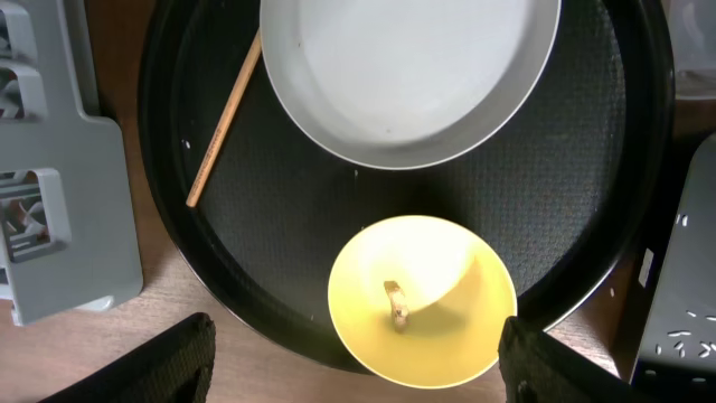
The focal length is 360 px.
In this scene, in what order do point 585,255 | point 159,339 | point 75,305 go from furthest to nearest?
point 75,305 → point 585,255 → point 159,339

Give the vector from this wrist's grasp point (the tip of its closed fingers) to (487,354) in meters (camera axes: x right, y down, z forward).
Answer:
(0.085, 0.063, 0.135)

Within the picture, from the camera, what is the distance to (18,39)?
9.92 inches

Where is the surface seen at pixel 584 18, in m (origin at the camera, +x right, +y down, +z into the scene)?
(0.141, -0.111, 0.220)

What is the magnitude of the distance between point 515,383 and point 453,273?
0.605 ft

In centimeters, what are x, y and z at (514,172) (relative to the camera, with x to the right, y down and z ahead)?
(10.9, -1.9, 24.8)

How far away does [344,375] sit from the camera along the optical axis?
316mm

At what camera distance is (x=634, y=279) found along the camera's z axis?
0.237 metres

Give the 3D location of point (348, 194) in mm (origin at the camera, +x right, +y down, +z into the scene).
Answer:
(-5, -5, 280)

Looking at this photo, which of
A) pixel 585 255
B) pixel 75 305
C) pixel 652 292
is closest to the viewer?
pixel 652 292

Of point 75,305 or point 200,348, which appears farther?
point 75,305

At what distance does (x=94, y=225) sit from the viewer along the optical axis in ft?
0.973

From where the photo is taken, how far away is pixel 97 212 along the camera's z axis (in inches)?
11.78

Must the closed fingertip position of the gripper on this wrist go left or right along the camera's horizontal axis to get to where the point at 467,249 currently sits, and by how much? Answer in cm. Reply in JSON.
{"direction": "right", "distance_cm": 7.9}

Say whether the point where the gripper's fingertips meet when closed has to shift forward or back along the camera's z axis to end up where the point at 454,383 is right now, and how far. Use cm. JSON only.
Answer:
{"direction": "forward", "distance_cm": 14.0}

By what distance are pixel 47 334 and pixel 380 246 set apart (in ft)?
1.291

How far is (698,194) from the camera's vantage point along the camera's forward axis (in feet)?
0.737

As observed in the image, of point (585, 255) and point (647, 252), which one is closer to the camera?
point (647, 252)

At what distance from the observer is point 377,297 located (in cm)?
28.0

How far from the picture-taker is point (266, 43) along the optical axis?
0.250 meters

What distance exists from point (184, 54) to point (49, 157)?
12.4 cm

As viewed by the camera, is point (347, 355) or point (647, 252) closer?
point (647, 252)

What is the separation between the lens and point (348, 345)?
0.250 metres

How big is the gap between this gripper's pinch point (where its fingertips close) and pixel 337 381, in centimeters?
25.7

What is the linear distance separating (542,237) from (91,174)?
0.351m

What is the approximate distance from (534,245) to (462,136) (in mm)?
93

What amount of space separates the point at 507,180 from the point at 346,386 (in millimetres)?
221
